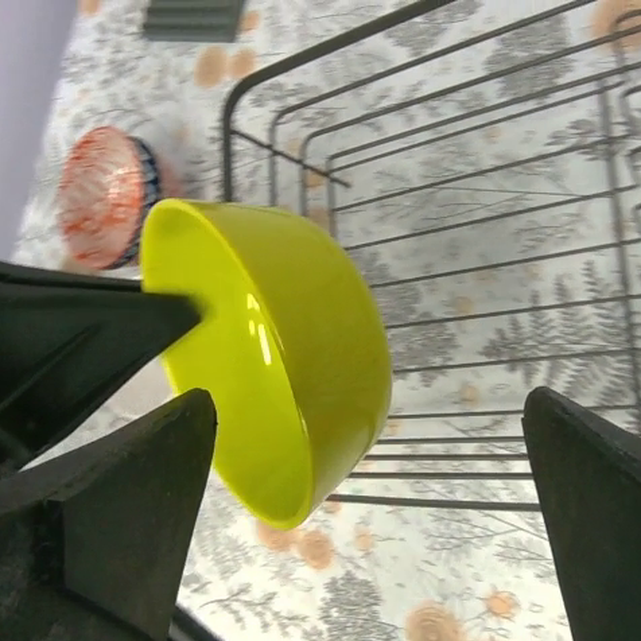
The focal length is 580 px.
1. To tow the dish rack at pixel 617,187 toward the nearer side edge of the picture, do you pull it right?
Yes
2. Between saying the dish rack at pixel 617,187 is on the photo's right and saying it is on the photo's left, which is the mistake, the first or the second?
The second
